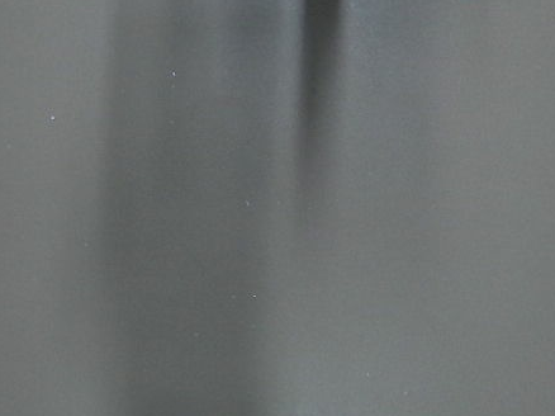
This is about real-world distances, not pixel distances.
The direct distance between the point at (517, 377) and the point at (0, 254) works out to 32.3cm.
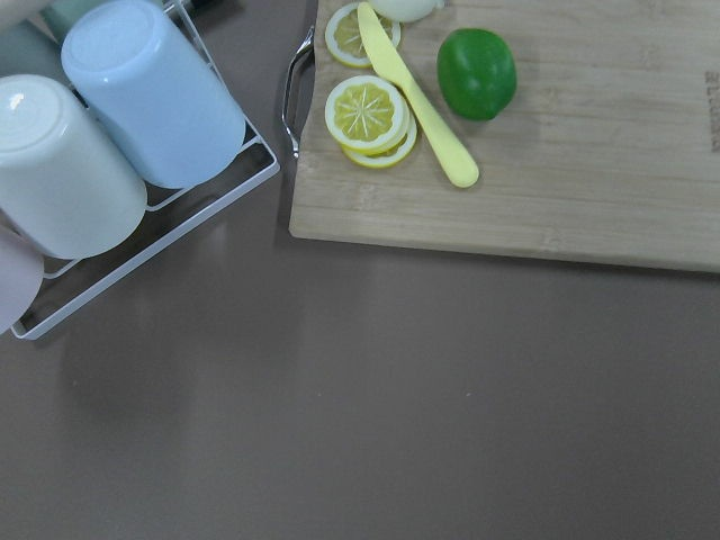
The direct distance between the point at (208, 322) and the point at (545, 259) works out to 23.1cm.
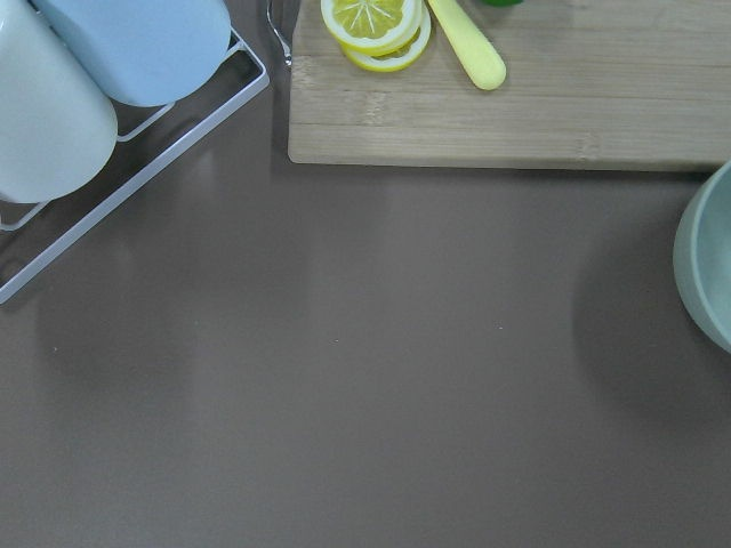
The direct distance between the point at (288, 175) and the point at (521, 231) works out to 15.4cm.
